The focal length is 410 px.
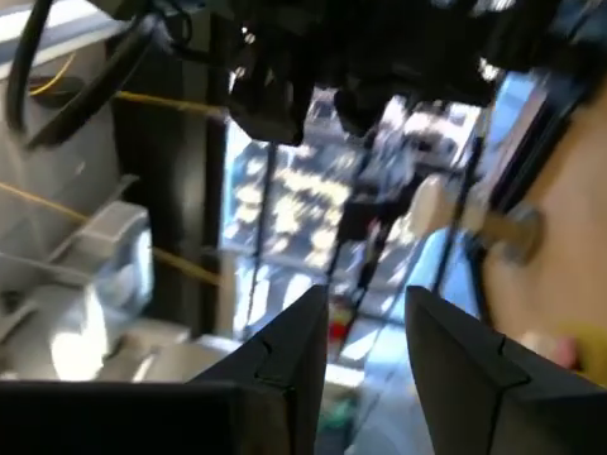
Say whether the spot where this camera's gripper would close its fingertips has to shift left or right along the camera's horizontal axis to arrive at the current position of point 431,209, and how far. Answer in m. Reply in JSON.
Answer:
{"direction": "right", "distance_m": 0.166}

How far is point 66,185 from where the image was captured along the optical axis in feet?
10.34

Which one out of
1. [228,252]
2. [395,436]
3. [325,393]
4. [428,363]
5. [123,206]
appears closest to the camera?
[428,363]

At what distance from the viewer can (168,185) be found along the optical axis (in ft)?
12.31

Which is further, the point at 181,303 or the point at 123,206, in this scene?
the point at 181,303

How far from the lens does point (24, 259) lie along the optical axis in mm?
2861

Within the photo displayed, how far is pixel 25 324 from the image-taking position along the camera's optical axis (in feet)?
8.63

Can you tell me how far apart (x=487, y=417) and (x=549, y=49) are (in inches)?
22.97

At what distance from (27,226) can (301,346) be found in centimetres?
339.3

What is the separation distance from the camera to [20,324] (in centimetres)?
259.3

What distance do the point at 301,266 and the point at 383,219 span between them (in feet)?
7.07

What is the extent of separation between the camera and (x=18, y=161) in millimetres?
2686

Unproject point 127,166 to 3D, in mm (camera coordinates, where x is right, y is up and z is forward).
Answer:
(-1549, 540, 3697)

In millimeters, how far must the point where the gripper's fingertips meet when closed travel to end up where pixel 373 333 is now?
4644

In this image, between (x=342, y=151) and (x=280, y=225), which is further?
(x=280, y=225)

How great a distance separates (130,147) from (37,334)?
1.64 meters

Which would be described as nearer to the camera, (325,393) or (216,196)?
(216,196)

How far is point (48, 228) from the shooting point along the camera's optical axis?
3.09 m

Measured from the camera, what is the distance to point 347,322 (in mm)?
2597

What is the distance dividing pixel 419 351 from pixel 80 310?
11.560ft

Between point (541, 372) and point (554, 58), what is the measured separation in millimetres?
577

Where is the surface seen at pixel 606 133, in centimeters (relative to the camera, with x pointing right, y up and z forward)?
(36.6, 11.4, 47.0)

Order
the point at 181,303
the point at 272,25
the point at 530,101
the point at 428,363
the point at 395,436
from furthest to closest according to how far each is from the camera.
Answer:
the point at 181,303 → the point at 395,436 → the point at 530,101 → the point at 272,25 → the point at 428,363

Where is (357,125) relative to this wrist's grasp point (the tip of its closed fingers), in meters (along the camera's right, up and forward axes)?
(0.023, 0.094, 0.189)

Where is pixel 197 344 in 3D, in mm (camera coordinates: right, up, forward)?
(-1196, -1333, 4718)

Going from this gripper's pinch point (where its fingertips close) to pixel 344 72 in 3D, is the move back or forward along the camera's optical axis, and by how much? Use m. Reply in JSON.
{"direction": "forward", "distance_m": 0.136}

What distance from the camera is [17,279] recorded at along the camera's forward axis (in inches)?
114.51
